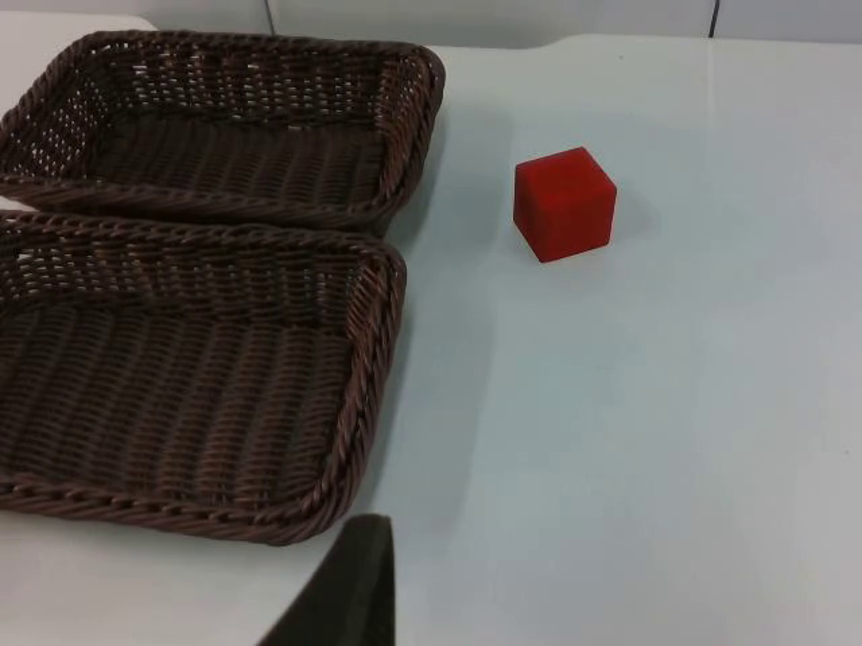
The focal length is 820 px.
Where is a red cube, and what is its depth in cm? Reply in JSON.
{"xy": [563, 191], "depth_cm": 51.4}
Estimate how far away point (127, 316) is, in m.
0.514
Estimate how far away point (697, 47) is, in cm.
69.6
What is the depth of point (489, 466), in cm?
44.3
